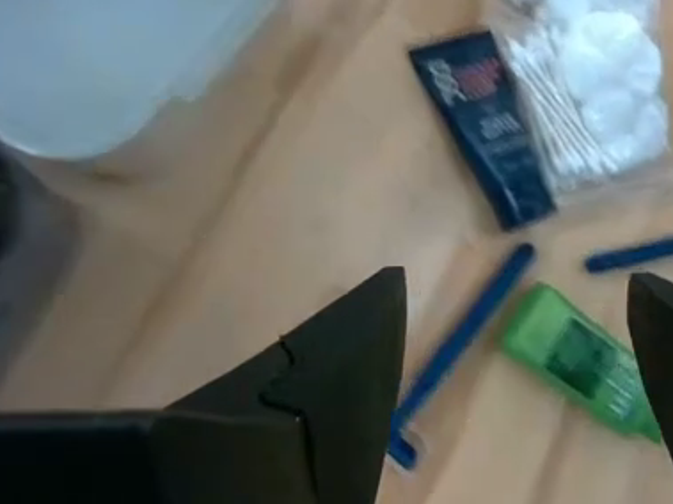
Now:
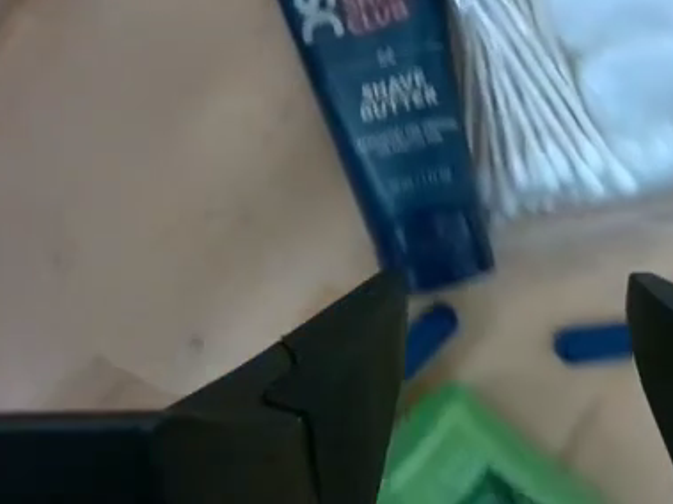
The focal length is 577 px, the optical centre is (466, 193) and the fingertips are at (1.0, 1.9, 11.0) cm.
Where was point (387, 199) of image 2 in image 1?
[500, 177]
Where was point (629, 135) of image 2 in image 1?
[610, 142]
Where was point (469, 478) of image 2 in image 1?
[562, 324]
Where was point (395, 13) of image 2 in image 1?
[489, 88]
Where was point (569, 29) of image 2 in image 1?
[575, 89]
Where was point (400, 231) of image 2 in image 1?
[508, 192]
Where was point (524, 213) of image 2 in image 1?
[560, 187]
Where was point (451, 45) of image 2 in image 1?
[517, 101]
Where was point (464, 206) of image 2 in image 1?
[537, 181]
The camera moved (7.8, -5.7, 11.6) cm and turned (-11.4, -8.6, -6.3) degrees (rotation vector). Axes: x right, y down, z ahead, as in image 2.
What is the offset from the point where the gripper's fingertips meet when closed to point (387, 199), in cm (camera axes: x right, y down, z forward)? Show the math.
Same point in image 1: (500, 177)
Lens distortion: small
Corrected for the turn = (500, 177) rotated by (11.4, 8.6, 6.3) degrees = (599, 67)
Shift in x = 599 - 387 = 212 px
Pixels from centre = 599 - 466 = 133 px
Depth = (focal length × move right - pixels from centre × move ahead) / shift = (577 × 7.8 - 133 × 11.6) / 212 = (4500.6 - 1542.8) / 212 = 2957.8 / 212 = 14.0 cm
Right of the camera = (x - centre x) × depth / focal length = (387 - 466) × 14.0 / 577 = -1.9 cm
Down from the camera = (y - centre y) × depth / focal length = (199 - 193) × 14.0 / 577 = 0.1 cm
Offset = (right, down, depth) - fingertips = (-1.9, 0.1, 14.0) - (1.0, 1.9, 11.0) = (-2.9, -1.8, 3.0) cm
Would closing now pinch that exact spot? no
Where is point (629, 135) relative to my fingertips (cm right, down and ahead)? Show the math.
Same point in image 1: (610, 142)
Lens distortion: small
Corrected for the turn = (610, 142) rotated by (11.4, 8.6, 6.3) degrees = (726, 40)
Shift in x = 726 - 629 = 97 px
Pixels from centre = 726 - 466 = 260 px
Depth = (focal length × move right - pixels from centre × move ahead) / shift = (577 × 7.8 - 260 × 11.6) / 97 = (4500.6 - 3016) / 97 = 1484.6 / 97 = 15.3 cm
Right of the camera = (x - centre x) × depth / focal length = (629 - 466) × 15.3 / 577 = 4.3 cm
Down from the camera = (y - centre y) × depth / focal length = (135 - 193) × 15.3 / 577 = -1.5 cm
Offset = (right, down, depth) - fingertips = (4.3, -1.5, 15.3) - (1.0, 1.9, 11.0) = (3.3, -3.4, 4.3) cm
Would closing now pinch that exact spot? no
